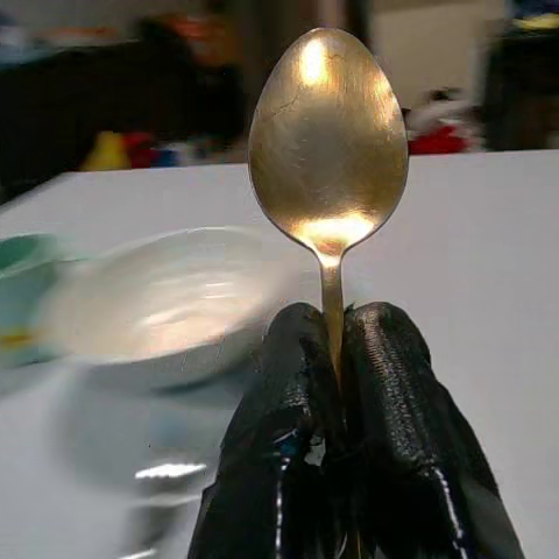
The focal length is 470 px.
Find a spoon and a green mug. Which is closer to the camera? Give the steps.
Spoon: at (326, 146), depth ~ 12.3 cm
Green mug: at (0, 280), depth ~ 32.1 cm
Depths: 12.3 < 32.1
Answer: spoon
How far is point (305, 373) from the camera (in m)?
0.071
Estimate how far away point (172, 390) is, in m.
0.315
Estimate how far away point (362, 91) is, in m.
0.123
